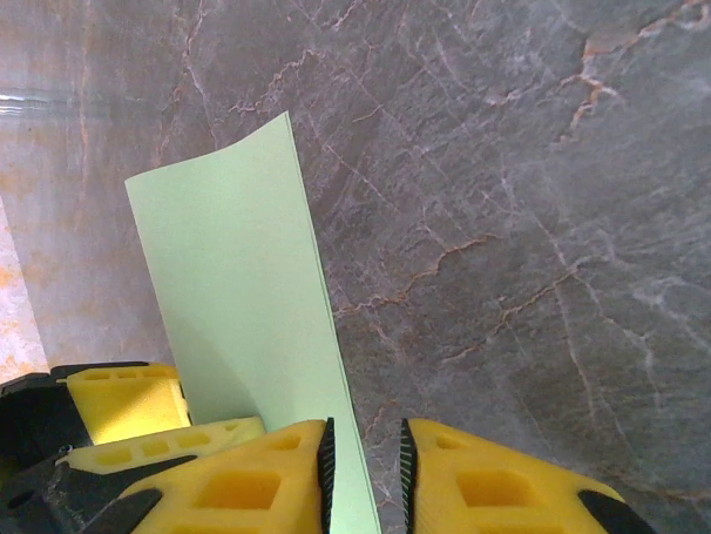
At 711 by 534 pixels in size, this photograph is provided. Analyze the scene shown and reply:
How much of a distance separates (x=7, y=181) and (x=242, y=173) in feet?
1.84

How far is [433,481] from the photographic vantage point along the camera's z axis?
6.7 cm

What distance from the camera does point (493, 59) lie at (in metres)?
0.09

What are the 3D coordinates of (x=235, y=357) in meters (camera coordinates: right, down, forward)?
(-0.047, 0.035, 0.180)

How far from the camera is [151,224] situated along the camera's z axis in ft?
0.68

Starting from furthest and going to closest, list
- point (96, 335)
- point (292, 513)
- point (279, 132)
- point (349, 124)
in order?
point (96, 335), point (279, 132), point (349, 124), point (292, 513)

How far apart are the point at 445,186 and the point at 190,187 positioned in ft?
0.40

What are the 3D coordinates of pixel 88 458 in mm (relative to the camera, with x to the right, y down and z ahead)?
(-78, 56, 134)

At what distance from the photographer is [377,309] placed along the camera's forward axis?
0.12 m

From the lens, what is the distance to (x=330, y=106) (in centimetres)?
12.0

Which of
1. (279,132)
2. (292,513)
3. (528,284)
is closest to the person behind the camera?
(292,513)

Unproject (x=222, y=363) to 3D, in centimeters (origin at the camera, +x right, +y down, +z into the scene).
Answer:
(-5.4, 3.9, 18.7)

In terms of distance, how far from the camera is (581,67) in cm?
7.4

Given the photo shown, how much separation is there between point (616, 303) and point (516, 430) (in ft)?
0.12

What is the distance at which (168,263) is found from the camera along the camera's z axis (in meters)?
0.20

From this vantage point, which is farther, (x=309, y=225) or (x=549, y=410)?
(x=309, y=225)

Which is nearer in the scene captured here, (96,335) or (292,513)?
(292,513)

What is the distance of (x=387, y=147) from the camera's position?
10.8cm

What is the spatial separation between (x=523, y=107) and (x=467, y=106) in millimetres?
12

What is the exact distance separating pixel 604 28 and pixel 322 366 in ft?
0.37

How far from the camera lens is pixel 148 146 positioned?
215mm

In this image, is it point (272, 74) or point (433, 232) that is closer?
point (433, 232)

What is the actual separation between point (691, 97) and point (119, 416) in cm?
22.1
